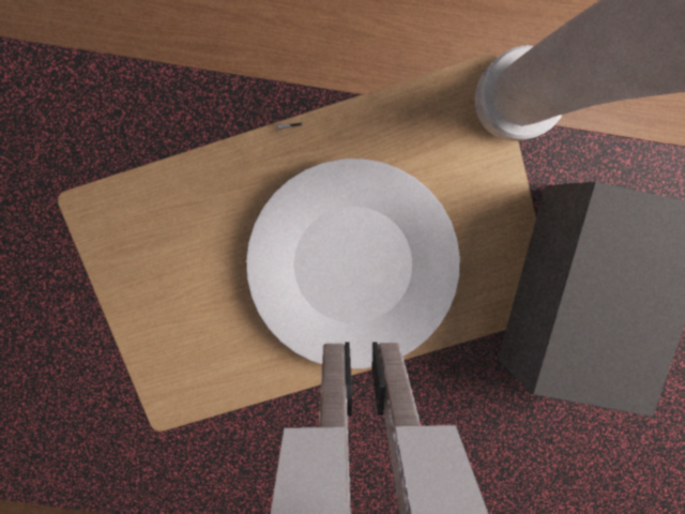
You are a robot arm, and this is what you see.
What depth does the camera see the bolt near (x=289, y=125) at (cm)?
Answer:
39.8 centimeters.
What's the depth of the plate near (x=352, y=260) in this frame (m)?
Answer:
The camera is 0.420 meters from the plate near (x=352, y=260).
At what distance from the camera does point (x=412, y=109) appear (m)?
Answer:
Approximately 0.401 meters.
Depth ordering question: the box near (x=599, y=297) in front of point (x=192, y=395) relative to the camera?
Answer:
Yes
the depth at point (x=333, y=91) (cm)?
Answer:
Somewhere near 39.8 centimeters.
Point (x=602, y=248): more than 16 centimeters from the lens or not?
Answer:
Yes
